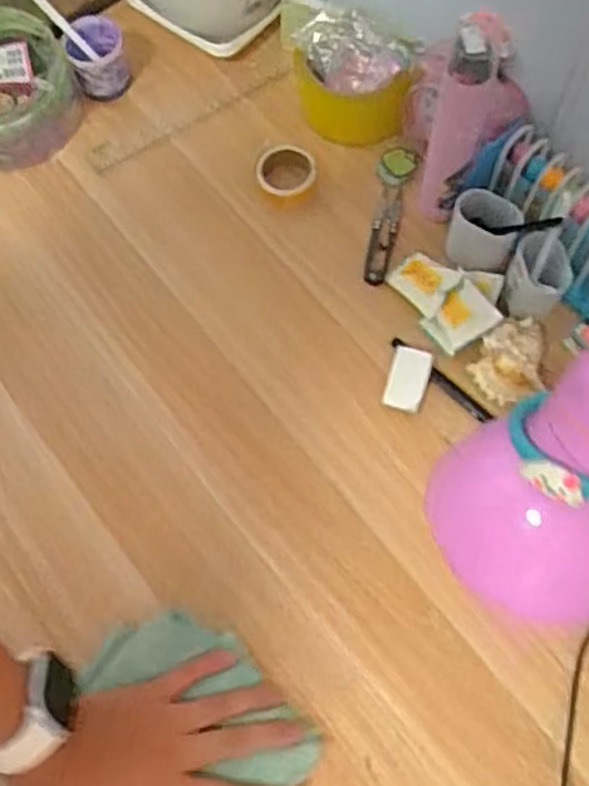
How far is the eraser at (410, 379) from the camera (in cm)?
60.7
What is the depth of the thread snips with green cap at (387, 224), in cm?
66.4
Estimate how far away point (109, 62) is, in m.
0.678
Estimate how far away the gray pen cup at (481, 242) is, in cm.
62.2
